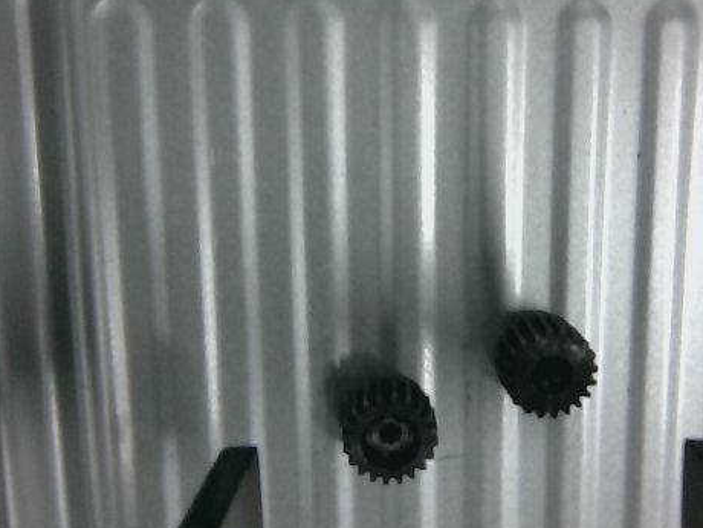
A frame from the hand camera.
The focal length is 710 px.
Identify whether the small black bearing gear at pixel x=544, y=360 is left or right of the gripper in the image.
Answer: right
Calculate the end-effector-frame translation, excluding approach, that aligns the gripper with the tray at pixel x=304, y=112. Roughly is fine.
Answer: 4 cm left; 8 cm up
How much up or down, in gripper terms, separates the jaws' aim from the small black bearing gear at pixel x=544, y=360? Roughly is fine.
Answer: 2 cm up
